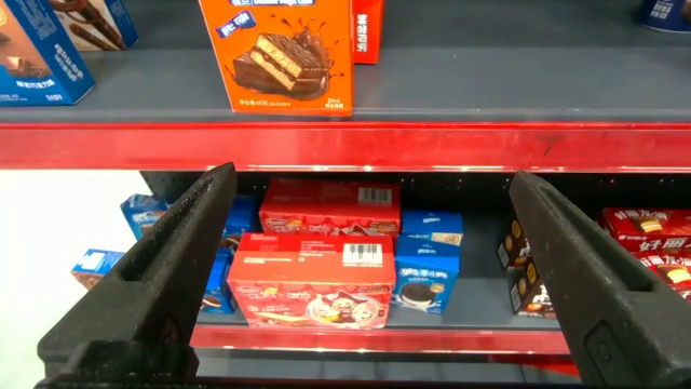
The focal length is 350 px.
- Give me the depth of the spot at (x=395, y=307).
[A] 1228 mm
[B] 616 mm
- B
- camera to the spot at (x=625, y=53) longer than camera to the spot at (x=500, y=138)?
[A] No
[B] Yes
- B
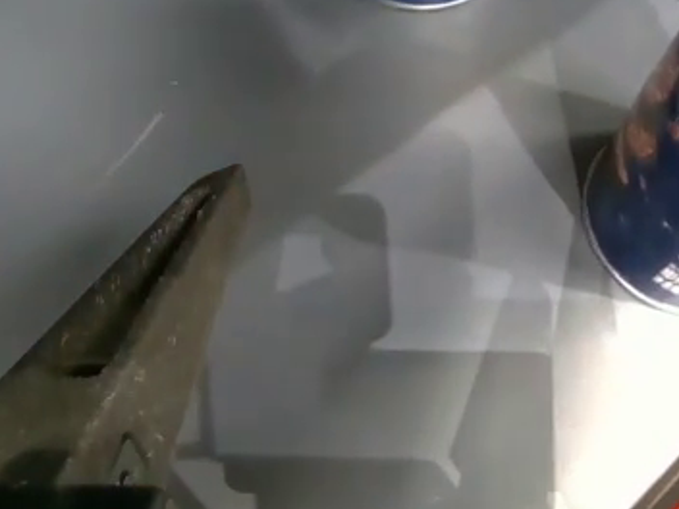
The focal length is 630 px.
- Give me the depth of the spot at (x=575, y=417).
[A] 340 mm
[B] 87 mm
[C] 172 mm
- C
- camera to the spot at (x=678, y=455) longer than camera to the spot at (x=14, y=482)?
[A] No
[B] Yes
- B
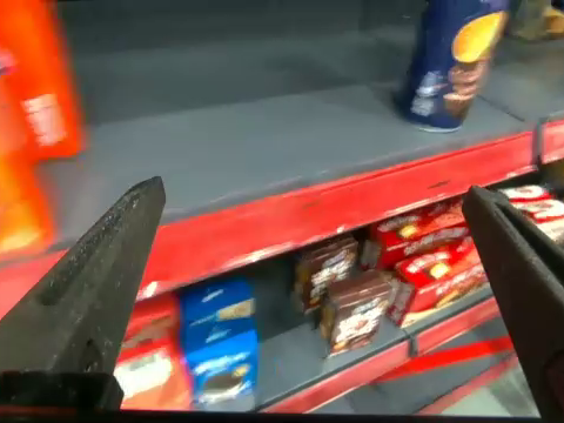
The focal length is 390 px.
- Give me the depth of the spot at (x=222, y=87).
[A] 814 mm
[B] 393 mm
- B
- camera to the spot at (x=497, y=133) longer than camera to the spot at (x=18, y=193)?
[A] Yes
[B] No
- A
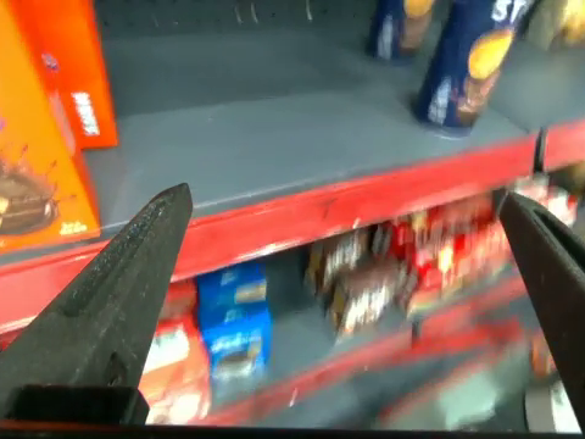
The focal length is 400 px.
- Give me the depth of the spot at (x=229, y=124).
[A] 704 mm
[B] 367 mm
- B
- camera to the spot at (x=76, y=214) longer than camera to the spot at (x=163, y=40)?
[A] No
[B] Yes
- A
